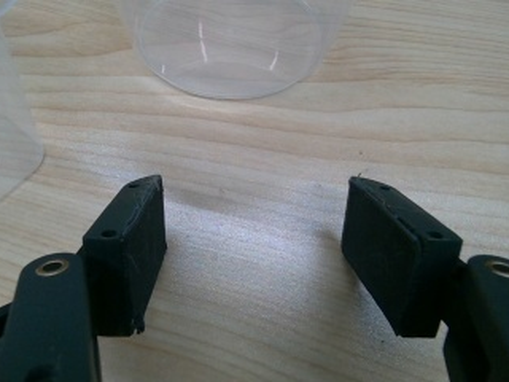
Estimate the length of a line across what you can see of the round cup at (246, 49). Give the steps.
Real span ≈ 8.5 cm
Opposite edges: (135, 49), (326, 49)
Span in pixels = 326 - 135 = 191 px
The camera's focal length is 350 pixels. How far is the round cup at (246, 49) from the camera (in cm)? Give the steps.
Distance = focal length · real span / span in pixels = 350 · 8.5 / 191 = 15.6 cm
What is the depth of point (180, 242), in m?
0.11
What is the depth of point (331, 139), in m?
0.13
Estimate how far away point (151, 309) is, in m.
0.10
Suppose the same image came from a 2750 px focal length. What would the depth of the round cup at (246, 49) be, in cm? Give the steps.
Distance = focal length · real span / span in pixels = 2750 · 8.5 / 191 = 122.4 cm
